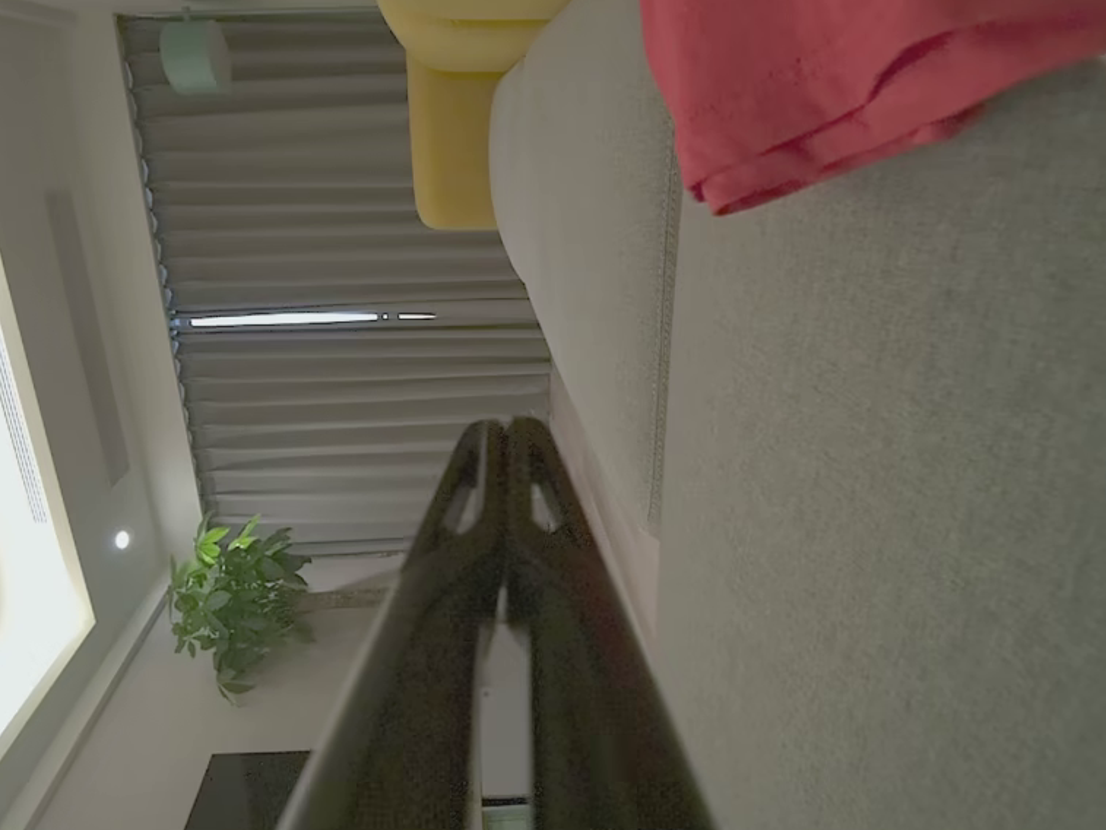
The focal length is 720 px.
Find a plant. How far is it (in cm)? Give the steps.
Location: (240, 586)
Endpoints: (176, 650), (292, 554)
Apparent size = √((292 - 176)² + (650 - 554)²) = 151 px
True size ≈ 70.2 cm
Depth = focal length × true size / apparent size = 720 × 70.2 / 151 = 334.7 cm
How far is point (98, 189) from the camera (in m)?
3.47
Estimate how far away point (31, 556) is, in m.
2.98
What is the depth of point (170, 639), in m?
3.65
